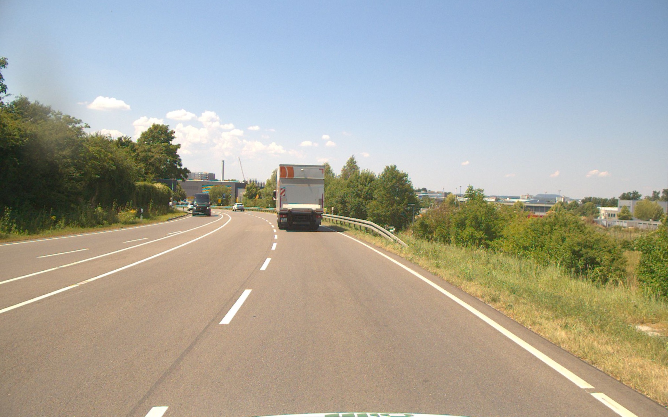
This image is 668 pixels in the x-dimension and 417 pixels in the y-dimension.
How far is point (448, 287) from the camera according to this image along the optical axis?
10.8 metres

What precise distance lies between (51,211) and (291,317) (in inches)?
1221

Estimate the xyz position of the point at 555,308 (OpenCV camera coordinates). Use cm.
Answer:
(325, 149, 846)

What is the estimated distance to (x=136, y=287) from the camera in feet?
34.0

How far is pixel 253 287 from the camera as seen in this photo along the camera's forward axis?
413 inches

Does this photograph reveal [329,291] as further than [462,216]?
No

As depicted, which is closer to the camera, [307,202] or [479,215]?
[307,202]

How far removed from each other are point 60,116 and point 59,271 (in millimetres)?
28223

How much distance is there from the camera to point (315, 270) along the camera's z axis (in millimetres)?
13515

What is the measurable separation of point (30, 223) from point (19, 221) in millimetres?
2458

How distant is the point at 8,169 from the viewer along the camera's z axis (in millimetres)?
30220

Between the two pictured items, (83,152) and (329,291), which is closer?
(329,291)

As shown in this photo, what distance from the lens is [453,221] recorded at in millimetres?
45630

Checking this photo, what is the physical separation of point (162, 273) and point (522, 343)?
337 inches

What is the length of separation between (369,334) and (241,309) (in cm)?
242

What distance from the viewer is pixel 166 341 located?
20.9ft

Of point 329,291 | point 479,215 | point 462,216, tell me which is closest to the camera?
point 329,291

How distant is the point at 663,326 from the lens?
304 inches

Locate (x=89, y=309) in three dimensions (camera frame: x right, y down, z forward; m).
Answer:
(-3.58, 1.43, 8.05)

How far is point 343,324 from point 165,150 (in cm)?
7692

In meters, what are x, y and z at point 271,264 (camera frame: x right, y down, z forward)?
(-1.78, 1.49, 14.61)

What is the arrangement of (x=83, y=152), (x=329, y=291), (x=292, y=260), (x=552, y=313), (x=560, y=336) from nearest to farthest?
1. (x=560, y=336)
2. (x=552, y=313)
3. (x=329, y=291)
4. (x=292, y=260)
5. (x=83, y=152)

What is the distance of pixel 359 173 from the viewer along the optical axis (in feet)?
259
